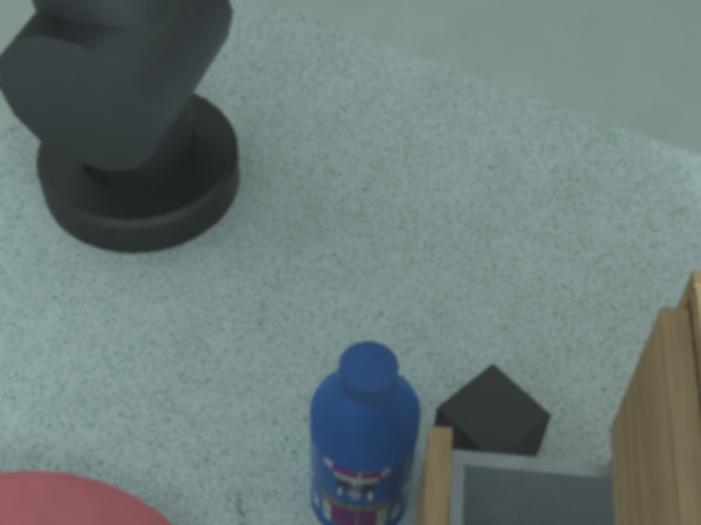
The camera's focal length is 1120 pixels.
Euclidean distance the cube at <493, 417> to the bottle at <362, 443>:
110 millimeters
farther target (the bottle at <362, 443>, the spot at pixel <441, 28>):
the spot at pixel <441, 28>
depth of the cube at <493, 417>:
647 millimeters
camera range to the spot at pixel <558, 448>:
689 millimeters
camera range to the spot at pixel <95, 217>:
749 millimeters
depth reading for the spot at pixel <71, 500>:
643 millimeters
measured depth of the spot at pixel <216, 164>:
781 millimeters
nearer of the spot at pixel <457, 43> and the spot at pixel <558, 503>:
the spot at pixel <558, 503>
